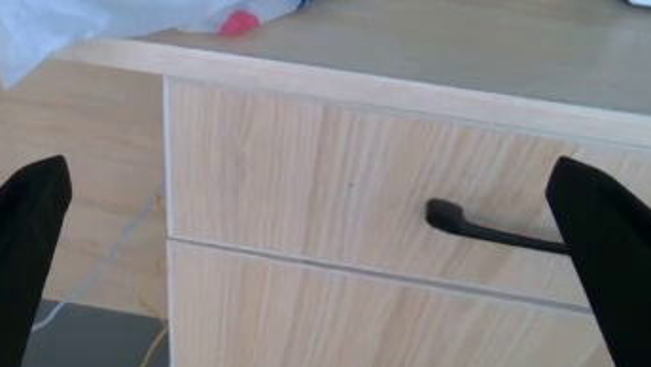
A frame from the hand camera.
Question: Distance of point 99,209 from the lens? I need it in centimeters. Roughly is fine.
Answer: 104 cm

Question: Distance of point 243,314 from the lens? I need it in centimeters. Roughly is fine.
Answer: 46 cm

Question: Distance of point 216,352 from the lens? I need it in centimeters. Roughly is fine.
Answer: 49 cm

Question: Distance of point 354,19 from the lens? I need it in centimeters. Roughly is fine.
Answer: 36 cm

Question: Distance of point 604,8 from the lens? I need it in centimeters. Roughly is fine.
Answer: 42 cm

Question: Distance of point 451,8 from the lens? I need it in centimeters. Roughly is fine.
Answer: 39 cm

